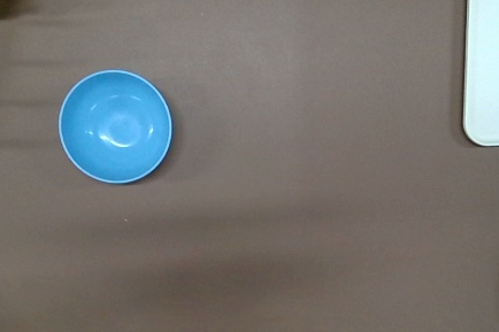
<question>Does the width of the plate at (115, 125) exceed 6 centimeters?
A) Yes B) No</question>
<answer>A)</answer>
